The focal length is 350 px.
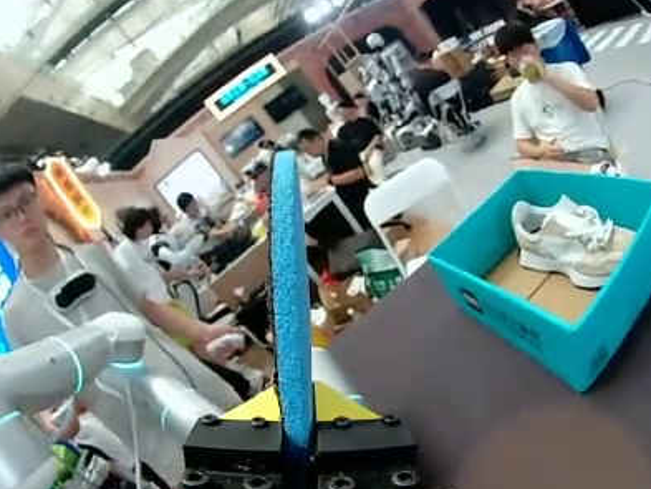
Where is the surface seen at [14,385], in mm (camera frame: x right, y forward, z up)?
(-427, 307, -193)

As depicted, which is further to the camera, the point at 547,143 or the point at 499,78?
the point at 499,78

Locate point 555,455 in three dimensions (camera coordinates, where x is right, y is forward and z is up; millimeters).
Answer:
(300, 311, -261)

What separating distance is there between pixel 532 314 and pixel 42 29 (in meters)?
6.124

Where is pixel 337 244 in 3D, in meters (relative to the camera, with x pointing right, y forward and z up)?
(0.085, 2.551, 0.000)

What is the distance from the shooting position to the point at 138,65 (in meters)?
5.487

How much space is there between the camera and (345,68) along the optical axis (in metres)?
6.507

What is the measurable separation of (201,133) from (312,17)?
3.458 meters

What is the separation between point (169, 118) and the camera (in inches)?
272.14

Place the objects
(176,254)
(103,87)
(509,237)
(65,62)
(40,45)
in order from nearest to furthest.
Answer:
(509,237) < (176,254) < (40,45) < (65,62) < (103,87)

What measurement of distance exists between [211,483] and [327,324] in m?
2.129

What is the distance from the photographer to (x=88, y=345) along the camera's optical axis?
46.0 centimetres

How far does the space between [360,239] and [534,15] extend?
227.25 inches

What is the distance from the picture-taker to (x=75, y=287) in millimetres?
778

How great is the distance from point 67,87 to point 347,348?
6608 mm

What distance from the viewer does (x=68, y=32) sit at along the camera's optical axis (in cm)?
359.6

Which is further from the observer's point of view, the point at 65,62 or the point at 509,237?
the point at 65,62

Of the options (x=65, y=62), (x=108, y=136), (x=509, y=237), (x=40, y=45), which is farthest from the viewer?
(x=108, y=136)

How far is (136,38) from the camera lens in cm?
486.8

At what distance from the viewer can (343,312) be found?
213.8cm

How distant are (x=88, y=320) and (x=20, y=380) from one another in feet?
1.732

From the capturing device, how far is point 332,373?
471mm

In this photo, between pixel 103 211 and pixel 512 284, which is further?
pixel 103 211
